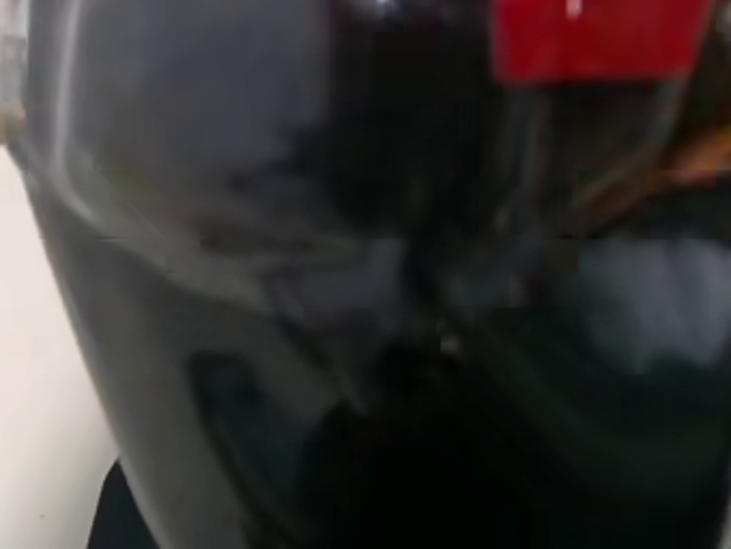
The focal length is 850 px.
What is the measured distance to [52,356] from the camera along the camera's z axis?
182mm

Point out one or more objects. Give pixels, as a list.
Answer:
- dark drink (390, 336)

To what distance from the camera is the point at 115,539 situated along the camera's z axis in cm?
7.1

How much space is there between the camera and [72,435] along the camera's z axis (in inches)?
6.63

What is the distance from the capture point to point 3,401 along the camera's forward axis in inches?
6.80

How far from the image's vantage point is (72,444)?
167 millimetres
